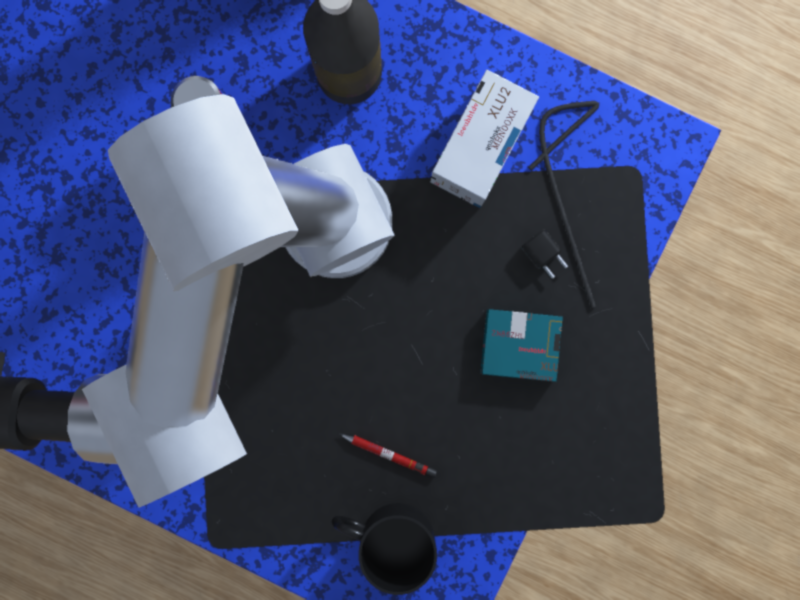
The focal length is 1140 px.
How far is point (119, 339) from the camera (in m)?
1.310
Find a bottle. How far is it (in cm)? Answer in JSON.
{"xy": [344, 48], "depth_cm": 111.0}
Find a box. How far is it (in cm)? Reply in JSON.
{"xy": [521, 345], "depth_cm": 128.2}
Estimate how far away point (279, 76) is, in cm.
132.1
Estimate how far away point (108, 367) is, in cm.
130.9
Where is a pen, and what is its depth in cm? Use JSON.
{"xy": [390, 455], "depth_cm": 129.5}
